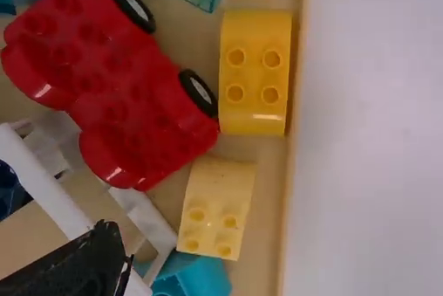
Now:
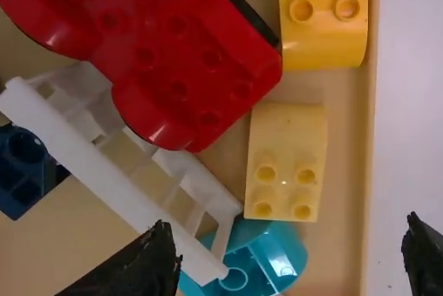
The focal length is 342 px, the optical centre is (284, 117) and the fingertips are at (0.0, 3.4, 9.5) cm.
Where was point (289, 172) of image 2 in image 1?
[217, 216]
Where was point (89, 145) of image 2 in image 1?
[52, 178]
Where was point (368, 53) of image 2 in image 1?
[289, 128]
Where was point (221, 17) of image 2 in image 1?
[170, 93]
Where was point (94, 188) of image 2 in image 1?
[51, 214]
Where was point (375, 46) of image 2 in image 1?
[295, 122]
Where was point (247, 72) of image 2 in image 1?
[187, 135]
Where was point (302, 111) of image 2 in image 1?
[234, 168]
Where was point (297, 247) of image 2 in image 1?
[222, 280]
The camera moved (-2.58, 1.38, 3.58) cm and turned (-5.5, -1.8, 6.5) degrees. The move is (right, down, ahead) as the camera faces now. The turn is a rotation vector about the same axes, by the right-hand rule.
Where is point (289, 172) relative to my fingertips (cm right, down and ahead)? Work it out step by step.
In image 1: (217, 216)
Lens distortion: small
Corrected for the turn = (217, 216) rotated by (5.5, 1.8, -6.5) degrees = (239, 187)
Disparity in x = 239 - 289 = -50 px
Pixels from centre = 239 - 284 = -45 px
Depth = (focal length × move right - pixels from centre × move ahead) / disparity = (342 × (-2.58) - (-45) × 3.58) / (-50) = (-882.36 - (-161.1)) / (-50) = -721.26 / (-50) = 14.4 cm
Right of the camera = (x - centre x) × depth / focal length = (289 - 284) × 14.4 / 342 = 0.2 cm
Down from the camera = (y - centre y) × depth / focal length = (172 - 117) × 14.4 / 342 = 2.3 cm
From the fingertips = (right, down, depth) - fingertips = (0.2, 2.3, 14.4) - (0.0, 3.4, 9.5) = (0.2, -1.1, 4.9) cm
Between the fingers? no
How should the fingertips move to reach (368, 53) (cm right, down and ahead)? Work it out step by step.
In image 1: (289, 128)
Lens distortion: small
Corrected for the turn = (289, 128) rotated by (5.5, 1.8, -6.5) degrees = (299, 94)
Disparity in x = 299 - 368 = -69 px
Pixels from centre = 299 - 284 = 15 px
Depth = (focal length × move right - pixels from centre × move ahead) / disparity = (342 × (-2.58) - 15 × 3.58) / (-69) = (-882.36 - 53.7) / (-69) = -936.06 / (-69) = 13.6 cm
Right of the camera = (x - centre x) × depth / focal length = (368 - 284) × 13.6 / 342 = 3.3 cm
Down from the camera = (y - centre y) × depth / focal length = (53 - 117) × 13.6 / 342 = -2.5 cm
From the fingertips = (right, down, depth) - fingertips = (3.3, -2.5, 13.6) - (0.0, 3.4, 9.5) = (3.3, -5.9, 4.1) cm
Between the fingers? no
